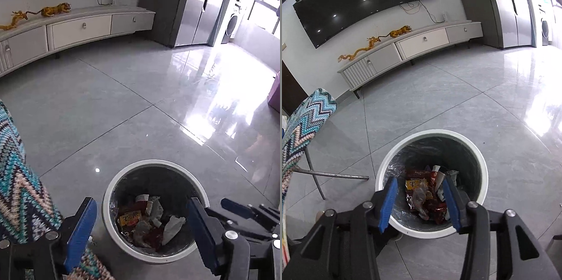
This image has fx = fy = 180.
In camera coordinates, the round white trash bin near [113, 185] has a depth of 37.8cm.
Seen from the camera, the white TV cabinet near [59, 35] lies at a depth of 106.3cm.
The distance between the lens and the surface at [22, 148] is 22.4cm.
